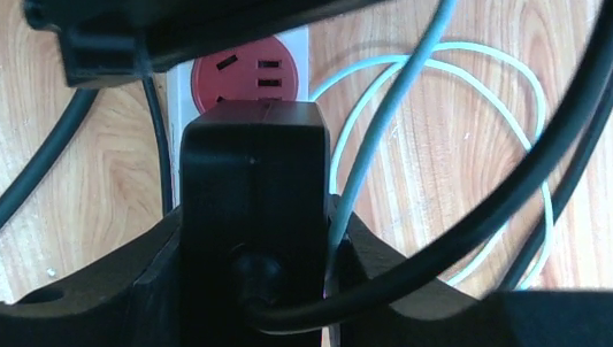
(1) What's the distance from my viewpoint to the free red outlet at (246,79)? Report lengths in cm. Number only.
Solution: 16.2
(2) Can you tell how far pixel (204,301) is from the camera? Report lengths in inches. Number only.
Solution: 4.0
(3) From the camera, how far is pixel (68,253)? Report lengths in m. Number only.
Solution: 0.182
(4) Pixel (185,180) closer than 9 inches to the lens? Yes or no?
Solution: yes
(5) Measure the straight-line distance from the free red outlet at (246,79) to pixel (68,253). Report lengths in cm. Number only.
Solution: 9.4
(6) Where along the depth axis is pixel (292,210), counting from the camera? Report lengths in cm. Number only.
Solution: 10.2
